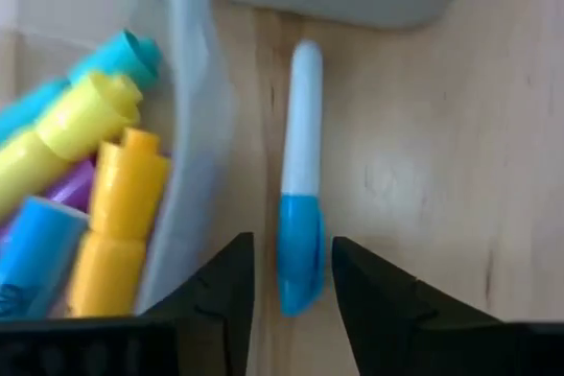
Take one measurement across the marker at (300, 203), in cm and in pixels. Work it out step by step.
Physical size ≈ 8.7 cm
Edges: (300, 42), (300, 311)
Apparent size = 311 − 42 = 269 px
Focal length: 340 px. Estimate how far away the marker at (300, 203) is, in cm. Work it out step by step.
Distance from the camera = focal length × physical size ÷ apparent size = 340 × 8.7 ÷ 269 = 11.0 cm
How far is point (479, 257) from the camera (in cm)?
11.0
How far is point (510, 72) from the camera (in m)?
0.109
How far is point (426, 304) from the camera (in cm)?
6.4
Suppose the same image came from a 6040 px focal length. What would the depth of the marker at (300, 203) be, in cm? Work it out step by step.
Distance from the camera = focal length × physical size ÷ apparent size = 6040 × 8.7 ÷ 269 = 195.3 cm
